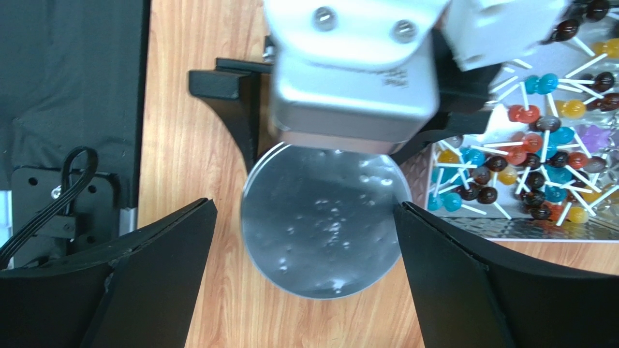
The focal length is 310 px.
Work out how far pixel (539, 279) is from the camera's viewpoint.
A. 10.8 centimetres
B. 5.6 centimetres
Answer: B
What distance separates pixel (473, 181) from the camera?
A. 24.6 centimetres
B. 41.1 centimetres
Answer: A
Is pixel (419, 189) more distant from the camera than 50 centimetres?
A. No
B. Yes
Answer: A
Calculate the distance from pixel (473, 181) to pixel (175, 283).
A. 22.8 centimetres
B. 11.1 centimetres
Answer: A
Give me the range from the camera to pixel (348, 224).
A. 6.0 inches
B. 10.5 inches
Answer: A
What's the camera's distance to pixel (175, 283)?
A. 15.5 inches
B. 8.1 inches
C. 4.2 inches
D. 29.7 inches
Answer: C
